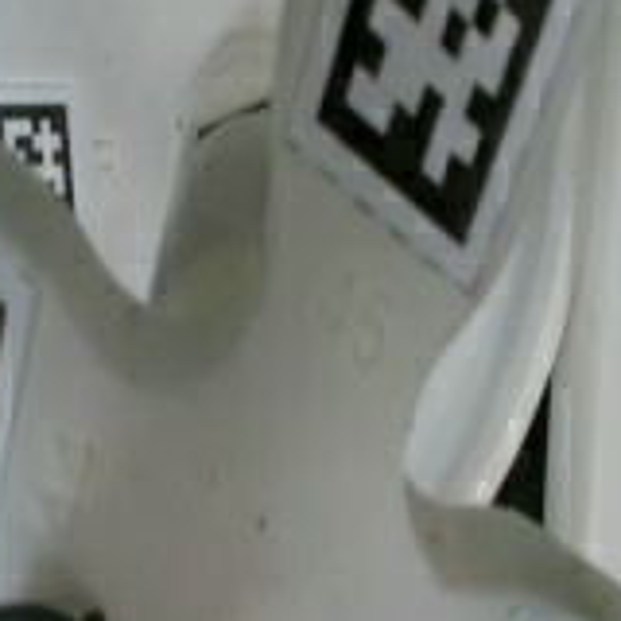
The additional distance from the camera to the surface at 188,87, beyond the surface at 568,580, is nine centimetres.
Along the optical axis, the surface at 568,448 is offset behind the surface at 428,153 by fourteen centimetres.
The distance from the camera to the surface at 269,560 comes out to seven centimetres.
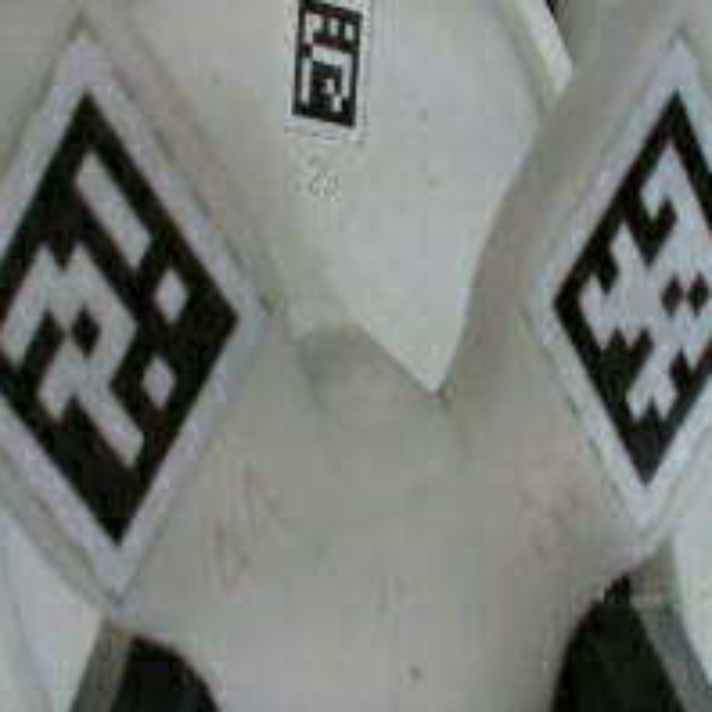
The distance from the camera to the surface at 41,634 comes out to seventeen centimetres.
